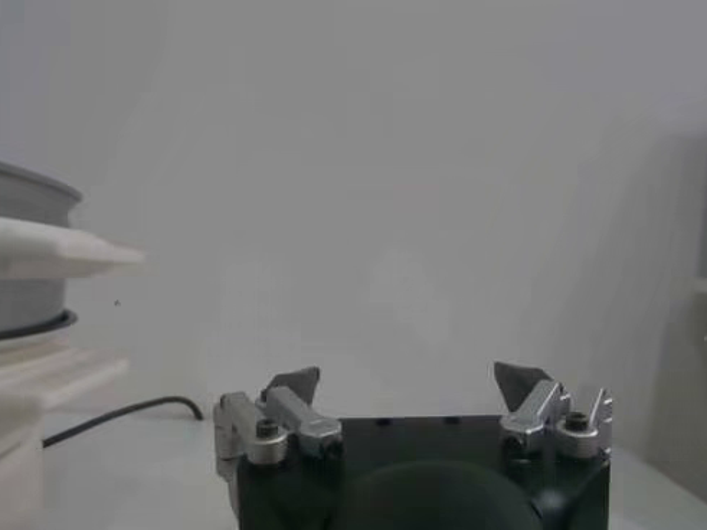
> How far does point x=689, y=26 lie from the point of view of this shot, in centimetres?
59.7 centimetres.
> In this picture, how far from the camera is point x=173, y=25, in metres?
Approximately 0.565 metres.
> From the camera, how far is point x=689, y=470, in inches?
Estimated at 23.3 inches.
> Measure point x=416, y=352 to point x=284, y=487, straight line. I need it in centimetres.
Roughly 45.6 centimetres.
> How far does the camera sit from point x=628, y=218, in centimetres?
Roughly 59.1 centimetres.
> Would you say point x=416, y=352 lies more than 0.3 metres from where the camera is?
yes
